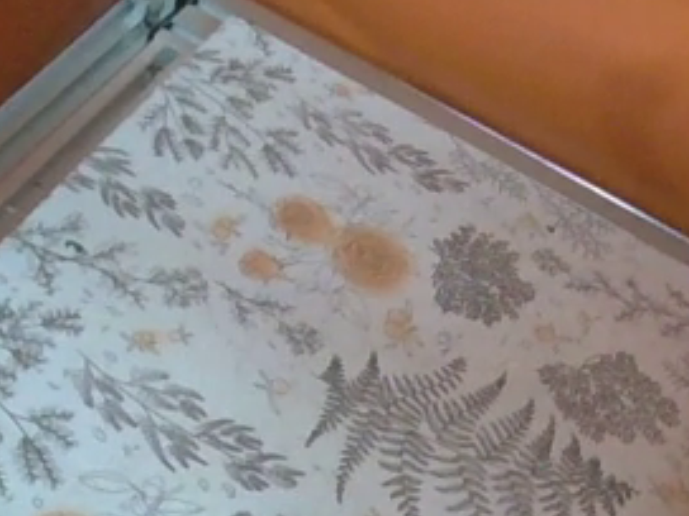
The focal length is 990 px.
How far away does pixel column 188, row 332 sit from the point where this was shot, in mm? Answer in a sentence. The picture puts pixel column 188, row 332 at a depth of 451 mm.
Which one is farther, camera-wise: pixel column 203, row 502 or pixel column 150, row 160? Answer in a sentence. Checking pixel column 203, row 502 against pixel column 150, row 160, the farther from the camera turns out to be pixel column 150, row 160.
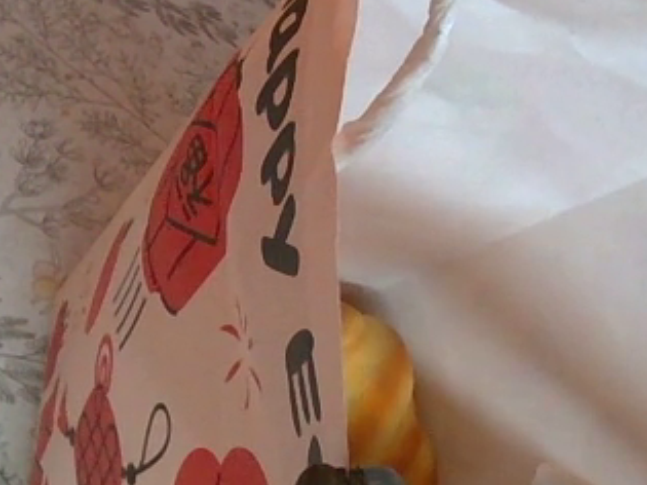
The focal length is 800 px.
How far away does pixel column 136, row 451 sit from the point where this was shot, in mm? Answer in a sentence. The picture puts pixel column 136, row 451 at a depth of 193 mm.
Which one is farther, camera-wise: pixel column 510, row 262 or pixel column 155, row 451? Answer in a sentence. Checking pixel column 510, row 262 against pixel column 155, row 451, the farther from the camera turns out to be pixel column 510, row 262.
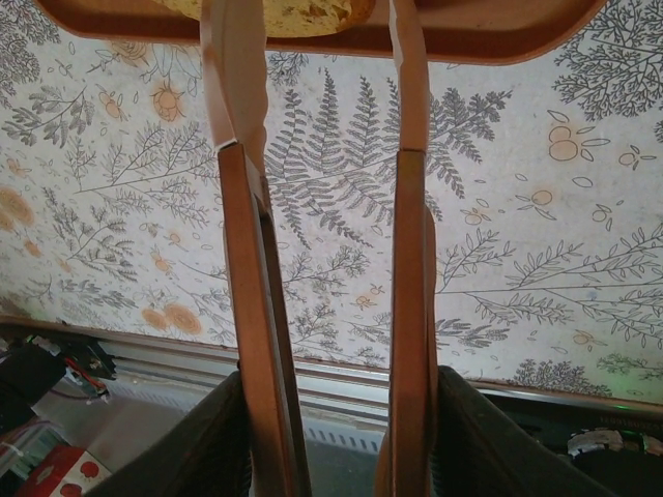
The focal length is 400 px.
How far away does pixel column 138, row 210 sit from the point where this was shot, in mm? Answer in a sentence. The picture puts pixel column 138, row 210 at a depth of 302 mm.
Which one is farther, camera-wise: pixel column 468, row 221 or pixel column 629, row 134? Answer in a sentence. Checking pixel column 468, row 221 against pixel column 629, row 134, the farther from the camera turns out to be pixel column 468, row 221.
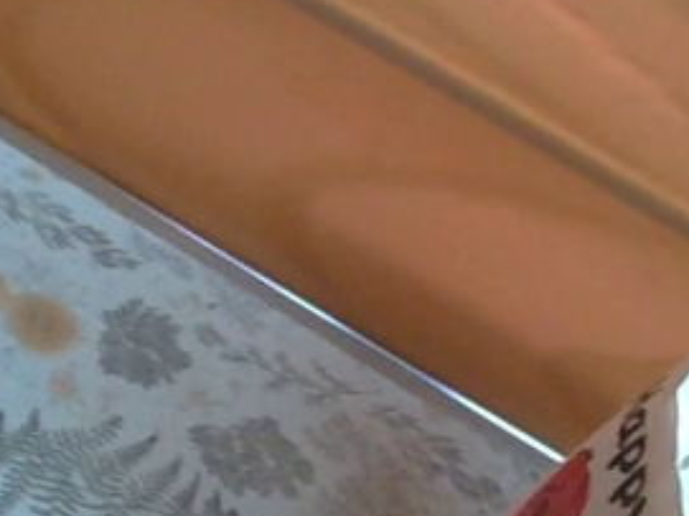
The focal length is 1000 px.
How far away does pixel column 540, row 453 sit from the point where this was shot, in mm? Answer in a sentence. The picture puts pixel column 540, row 453 at a depth of 683 mm.
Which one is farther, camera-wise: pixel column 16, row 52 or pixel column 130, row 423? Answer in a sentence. Checking pixel column 16, row 52 against pixel column 130, row 423, the farther from the camera turns out to be pixel column 16, row 52.
